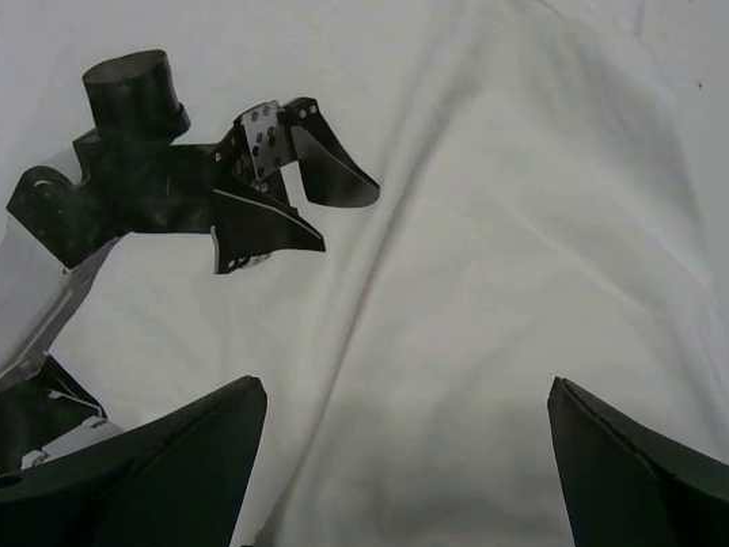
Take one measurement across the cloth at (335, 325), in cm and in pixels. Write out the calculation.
Physical span ≈ 26.2 cm
Endpoints: (67, 325), (721, 325)
Span in the image = 721 - 67 = 654 px
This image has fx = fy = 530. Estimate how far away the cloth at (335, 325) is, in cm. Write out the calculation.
Depth = focal length · physical span / span in the image = 530 · 26.2 / 654 = 21.2 cm
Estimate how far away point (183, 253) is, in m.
0.215
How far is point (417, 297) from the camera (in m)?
0.211
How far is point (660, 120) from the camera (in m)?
0.204
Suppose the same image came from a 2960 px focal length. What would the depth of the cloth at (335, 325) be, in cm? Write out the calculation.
Depth = focal length · physical span / span in the image = 2960 · 26.2 / 654 = 118.6 cm
